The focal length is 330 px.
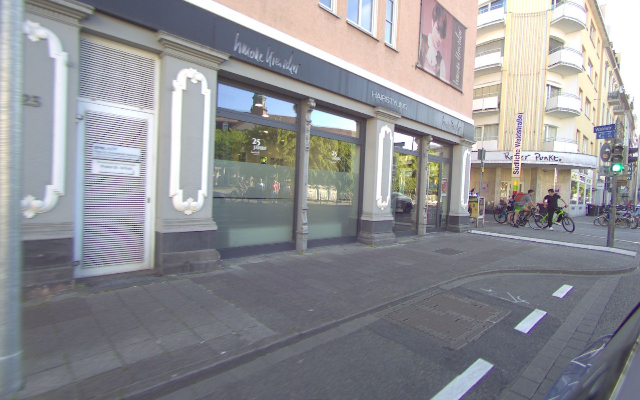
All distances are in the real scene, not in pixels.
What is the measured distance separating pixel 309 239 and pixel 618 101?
47.9 m

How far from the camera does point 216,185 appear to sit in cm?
560

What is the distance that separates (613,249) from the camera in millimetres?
9443

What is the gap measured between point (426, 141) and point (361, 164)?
3.08m

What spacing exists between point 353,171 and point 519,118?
1672cm

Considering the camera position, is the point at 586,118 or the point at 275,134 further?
the point at 586,118

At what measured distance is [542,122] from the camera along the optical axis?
24169mm

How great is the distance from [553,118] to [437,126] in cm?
2039

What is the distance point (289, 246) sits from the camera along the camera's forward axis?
6651 millimetres

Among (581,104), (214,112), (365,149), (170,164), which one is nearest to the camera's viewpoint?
(214,112)

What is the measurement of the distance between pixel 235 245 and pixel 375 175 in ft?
12.7

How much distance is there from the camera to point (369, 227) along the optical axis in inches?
319

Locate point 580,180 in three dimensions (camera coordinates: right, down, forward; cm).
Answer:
(2184, -124, 2727)

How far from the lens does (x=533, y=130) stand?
957 inches

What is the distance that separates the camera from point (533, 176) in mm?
25918

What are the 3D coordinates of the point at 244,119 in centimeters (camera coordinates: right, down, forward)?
(-127, -132, 589)

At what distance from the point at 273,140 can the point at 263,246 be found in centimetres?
712

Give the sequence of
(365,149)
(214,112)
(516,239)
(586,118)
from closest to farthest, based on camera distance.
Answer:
(214,112) → (365,149) → (516,239) → (586,118)

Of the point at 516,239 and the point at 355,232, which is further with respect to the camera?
the point at 516,239

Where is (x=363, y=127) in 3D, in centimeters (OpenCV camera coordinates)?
(119, -163, 820)

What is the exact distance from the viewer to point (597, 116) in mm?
31709

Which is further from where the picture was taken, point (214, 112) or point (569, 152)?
point (569, 152)

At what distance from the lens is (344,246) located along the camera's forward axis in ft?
24.2
